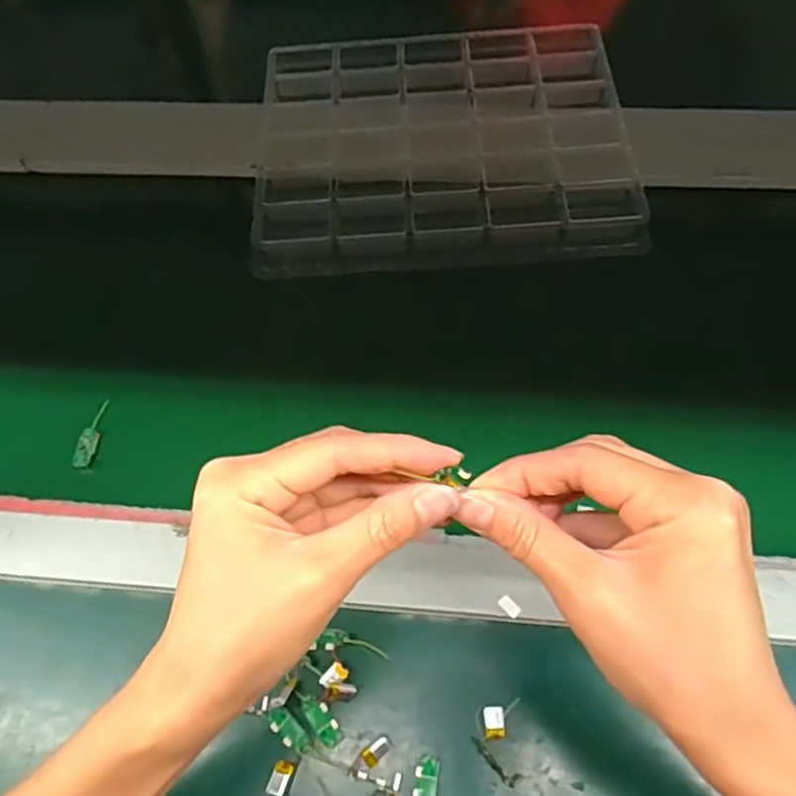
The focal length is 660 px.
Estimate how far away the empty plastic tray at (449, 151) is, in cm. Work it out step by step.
Edge pixels: (255, 168), (630, 141)
Physical size: about 31.3 cm
Apparent size = sqrt((630 - 255)^2 + (168 - 141)^2) = 376 px
Distance = focal length * physical size / apparent size = 660 * 31.3 / 376 = 54.9 cm
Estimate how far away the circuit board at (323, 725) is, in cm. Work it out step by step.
Edge pixels: (302, 696), (335, 746)
Physical size: about 3.1 cm
Apparent size = sqrt((335 - 302)^2 + (746 - 696)^2) = 60 px
Distance = focal length * physical size / apparent size = 660 * 3.1 / 60 = 34.1 cm
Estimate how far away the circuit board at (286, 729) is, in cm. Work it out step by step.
Edge pixels: (271, 710), (306, 751)
Physical size: about 2.9 cm
Apparent size = sqrt((306 - 271)^2 + (751 - 710)^2) = 54 px
Distance = focal length * physical size / apparent size = 660 * 2.9 / 54 = 35.4 cm
